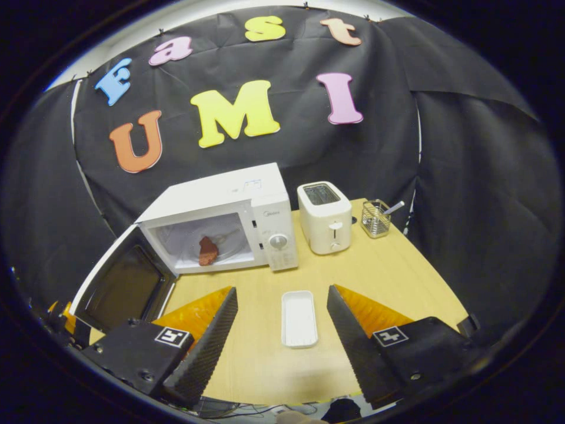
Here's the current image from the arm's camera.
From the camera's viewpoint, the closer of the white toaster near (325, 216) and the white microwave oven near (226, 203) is the white microwave oven.
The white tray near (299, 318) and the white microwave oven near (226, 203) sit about 13.5 inches from each other.
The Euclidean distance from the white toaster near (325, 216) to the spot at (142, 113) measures 37.8 inches.
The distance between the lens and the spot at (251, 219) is 17.6 inches.
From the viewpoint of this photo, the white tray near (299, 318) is 14.5 inches away.
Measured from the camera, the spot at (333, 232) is 20.3 inches away.
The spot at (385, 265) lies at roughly 18.7 inches from the camera.
